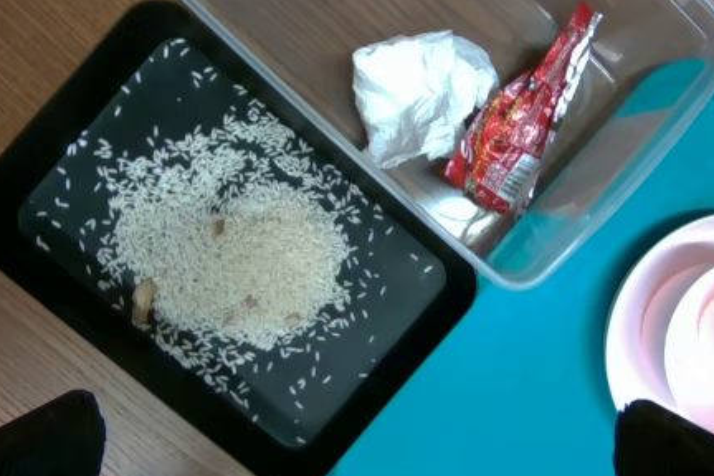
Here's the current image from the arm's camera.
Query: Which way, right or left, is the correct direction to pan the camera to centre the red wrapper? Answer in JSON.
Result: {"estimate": "right"}
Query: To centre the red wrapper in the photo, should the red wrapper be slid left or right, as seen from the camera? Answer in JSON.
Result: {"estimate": "left"}
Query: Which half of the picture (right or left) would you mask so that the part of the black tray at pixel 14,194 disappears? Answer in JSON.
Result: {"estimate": "left"}
